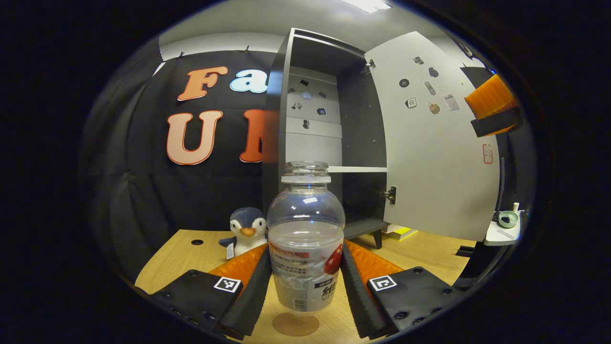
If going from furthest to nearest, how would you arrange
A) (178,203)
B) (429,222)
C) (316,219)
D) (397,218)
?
(178,203) > (397,218) > (429,222) > (316,219)

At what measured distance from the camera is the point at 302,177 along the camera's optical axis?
10.9cm

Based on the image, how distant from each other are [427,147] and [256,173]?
0.658 m

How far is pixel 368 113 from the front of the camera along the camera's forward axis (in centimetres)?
49.7

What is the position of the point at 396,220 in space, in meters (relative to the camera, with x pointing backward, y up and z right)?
(-0.379, -0.160, 0.277)

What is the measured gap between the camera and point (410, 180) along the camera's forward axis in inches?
13.63

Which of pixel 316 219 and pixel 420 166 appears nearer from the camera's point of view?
pixel 316 219

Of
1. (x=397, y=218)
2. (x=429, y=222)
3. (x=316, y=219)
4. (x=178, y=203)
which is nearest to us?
(x=316, y=219)

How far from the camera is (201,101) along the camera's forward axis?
567mm

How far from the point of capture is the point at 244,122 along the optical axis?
2.123 ft

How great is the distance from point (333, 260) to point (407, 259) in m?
0.469

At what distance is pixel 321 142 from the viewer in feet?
2.061

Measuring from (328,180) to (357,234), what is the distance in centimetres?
33.8

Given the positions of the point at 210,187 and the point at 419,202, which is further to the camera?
the point at 210,187

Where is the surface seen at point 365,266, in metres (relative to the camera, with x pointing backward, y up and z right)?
(-0.085, -0.076, 0.044)

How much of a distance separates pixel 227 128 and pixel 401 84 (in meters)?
0.726

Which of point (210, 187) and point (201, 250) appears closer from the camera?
point (201, 250)

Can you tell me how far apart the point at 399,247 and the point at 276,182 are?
521 mm

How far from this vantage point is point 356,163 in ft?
1.912

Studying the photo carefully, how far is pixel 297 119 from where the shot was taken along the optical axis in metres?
0.589

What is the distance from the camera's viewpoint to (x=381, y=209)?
447 mm

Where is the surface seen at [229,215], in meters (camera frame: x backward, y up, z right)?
(-0.632, -0.219, -0.350)

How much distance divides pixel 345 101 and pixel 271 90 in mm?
370
